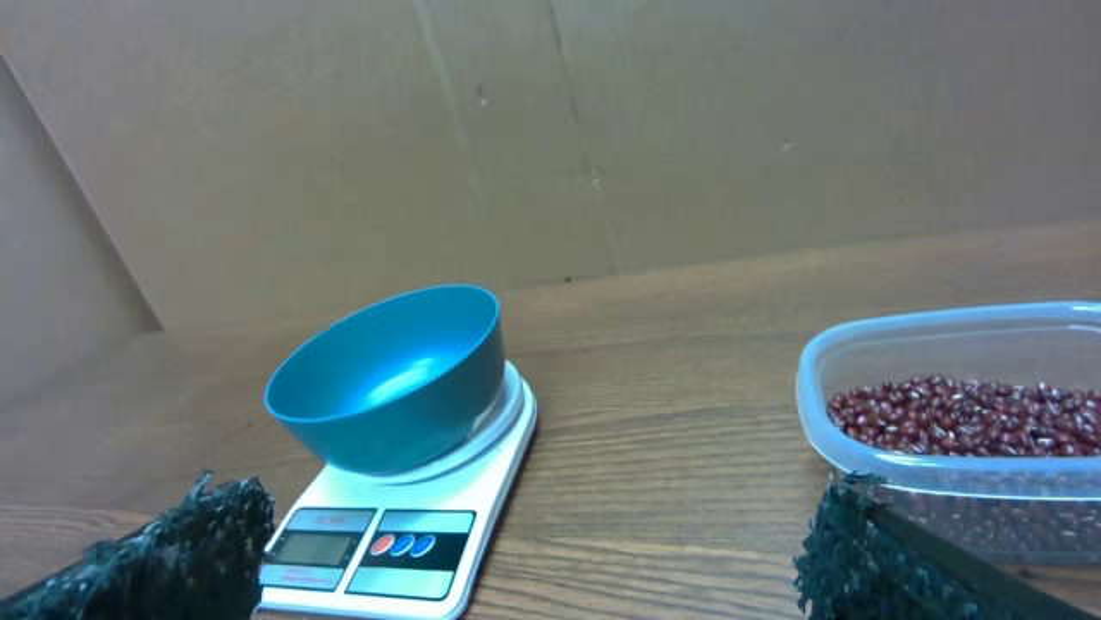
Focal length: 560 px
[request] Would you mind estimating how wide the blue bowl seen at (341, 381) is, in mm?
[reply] 137 mm wide.
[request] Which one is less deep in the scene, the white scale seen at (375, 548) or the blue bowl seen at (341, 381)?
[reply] The white scale.
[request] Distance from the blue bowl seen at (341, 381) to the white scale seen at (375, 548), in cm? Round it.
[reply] That's roughly 15 cm.
